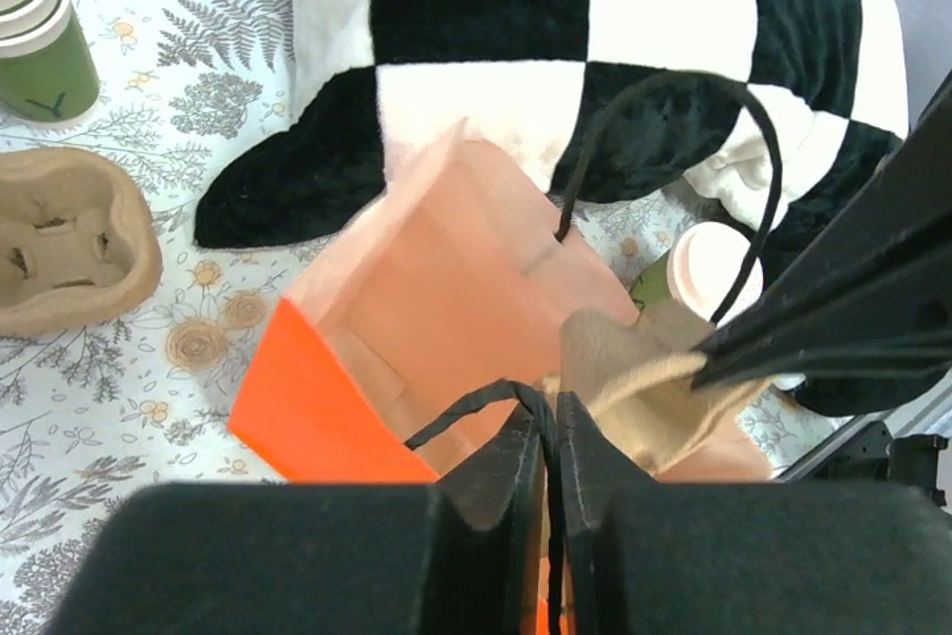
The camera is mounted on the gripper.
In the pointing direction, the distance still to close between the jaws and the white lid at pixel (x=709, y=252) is 26.5 centimetres.
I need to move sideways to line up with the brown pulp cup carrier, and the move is 31.9 centimetres to the left.
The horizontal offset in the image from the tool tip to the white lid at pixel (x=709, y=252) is 12.3 centimetres to the right.
